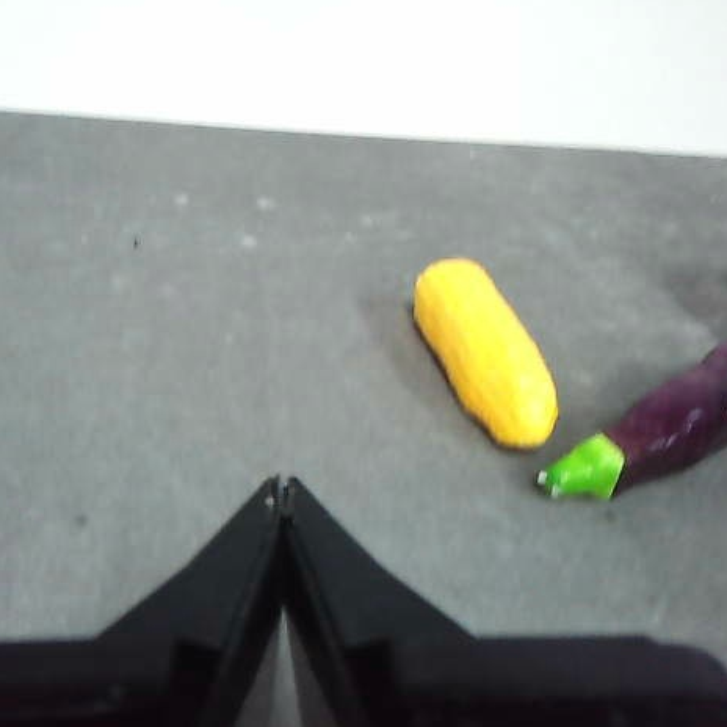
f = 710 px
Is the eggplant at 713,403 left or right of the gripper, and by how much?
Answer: 20 cm to the right
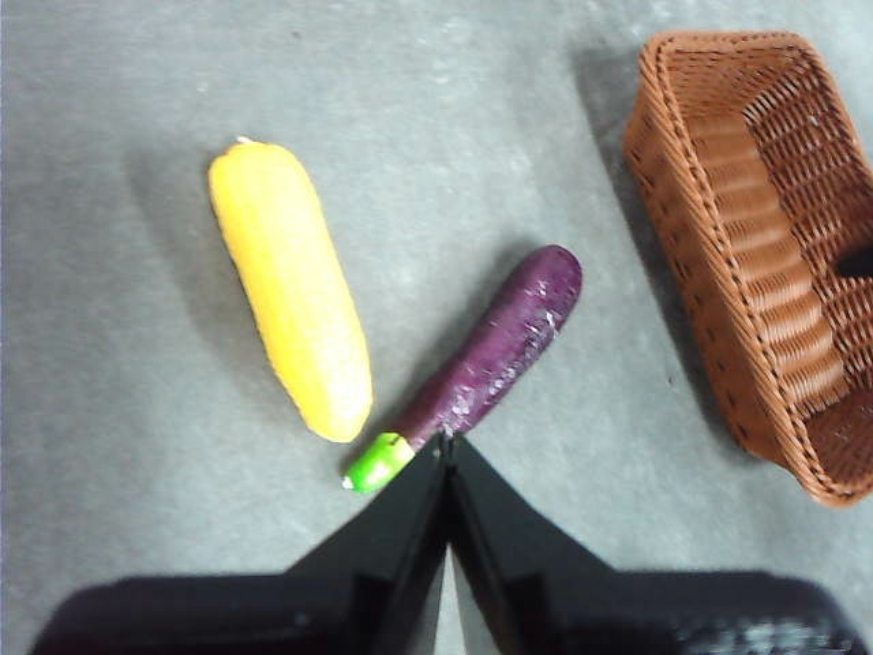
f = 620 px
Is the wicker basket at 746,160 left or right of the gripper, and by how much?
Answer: 23 cm to the right
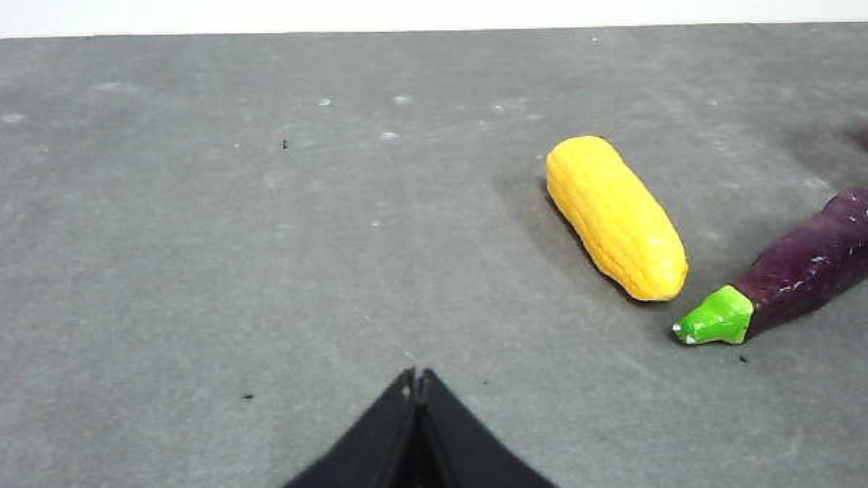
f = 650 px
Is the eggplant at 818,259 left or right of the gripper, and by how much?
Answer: 19 cm to the right
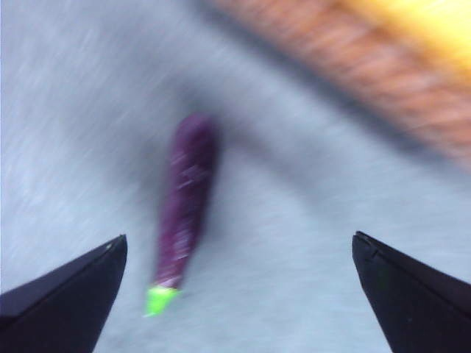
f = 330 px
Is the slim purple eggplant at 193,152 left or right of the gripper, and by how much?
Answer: 4 cm to the left
